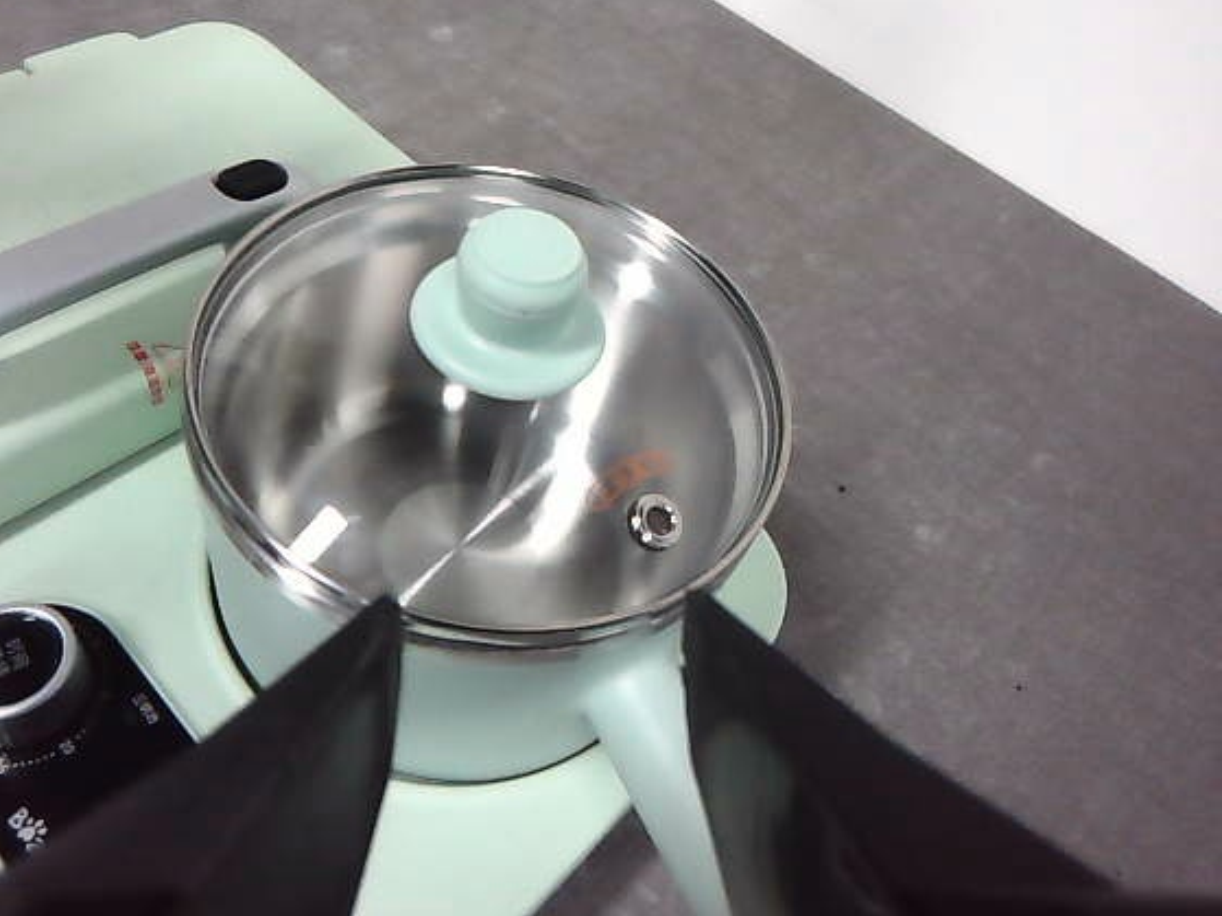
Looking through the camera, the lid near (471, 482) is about 0.316 m away.
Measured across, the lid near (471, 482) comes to 0.156 m.
